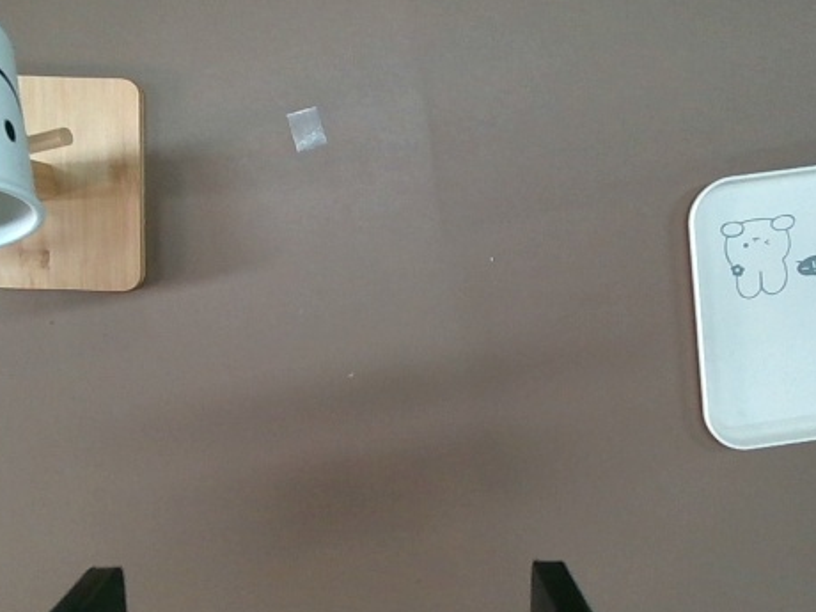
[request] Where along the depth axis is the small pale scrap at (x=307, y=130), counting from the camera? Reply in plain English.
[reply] The small pale scrap at (x=307, y=130) sits about 52.8 cm away.
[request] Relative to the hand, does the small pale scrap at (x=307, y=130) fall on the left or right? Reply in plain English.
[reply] From what I can see, left.
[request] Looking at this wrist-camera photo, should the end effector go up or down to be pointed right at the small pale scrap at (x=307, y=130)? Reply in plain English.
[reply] Move up in the image.
